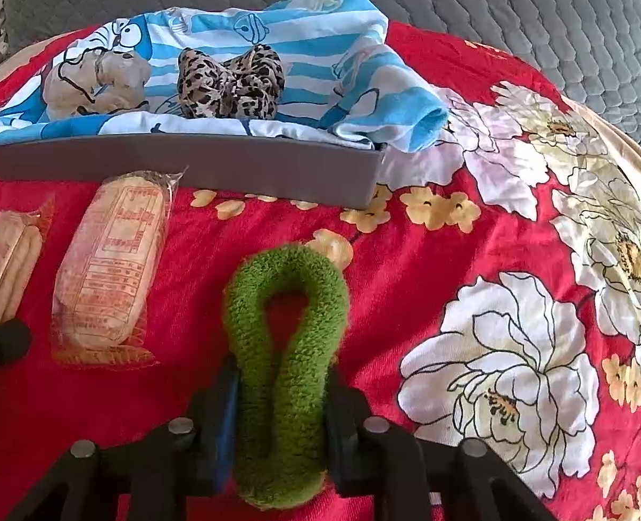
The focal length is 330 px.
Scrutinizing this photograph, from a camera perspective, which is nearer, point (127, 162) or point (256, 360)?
point (256, 360)

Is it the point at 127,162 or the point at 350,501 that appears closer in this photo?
the point at 350,501

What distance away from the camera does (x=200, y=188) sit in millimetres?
164

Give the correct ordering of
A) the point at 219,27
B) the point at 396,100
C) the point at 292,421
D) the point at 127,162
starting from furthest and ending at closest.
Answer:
1. the point at 219,27
2. the point at 127,162
3. the point at 396,100
4. the point at 292,421

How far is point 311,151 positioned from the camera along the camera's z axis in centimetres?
13.9

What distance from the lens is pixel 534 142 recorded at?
215 millimetres

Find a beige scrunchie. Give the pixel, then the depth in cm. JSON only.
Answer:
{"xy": [92, 83], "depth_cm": 16.1}

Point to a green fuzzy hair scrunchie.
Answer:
[289, 333]

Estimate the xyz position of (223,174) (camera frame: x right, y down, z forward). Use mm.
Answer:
(-48, -44, 155)

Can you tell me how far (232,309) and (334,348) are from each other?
39mm

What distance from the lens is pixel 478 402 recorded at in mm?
108

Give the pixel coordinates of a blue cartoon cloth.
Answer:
(336, 61)

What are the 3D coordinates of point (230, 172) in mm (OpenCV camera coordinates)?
(-44, -44, 154)

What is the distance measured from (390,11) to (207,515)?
61.4cm

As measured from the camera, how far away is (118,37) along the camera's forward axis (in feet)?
0.799

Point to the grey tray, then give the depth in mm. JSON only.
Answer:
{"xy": [177, 163], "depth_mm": 150}

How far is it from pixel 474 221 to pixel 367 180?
58 millimetres

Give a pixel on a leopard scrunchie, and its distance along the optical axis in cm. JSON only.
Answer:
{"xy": [230, 83], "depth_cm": 15.8}

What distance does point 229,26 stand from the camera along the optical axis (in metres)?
0.256

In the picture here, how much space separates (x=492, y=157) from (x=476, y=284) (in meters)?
0.111

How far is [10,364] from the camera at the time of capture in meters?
0.093

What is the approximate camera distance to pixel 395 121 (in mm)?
122
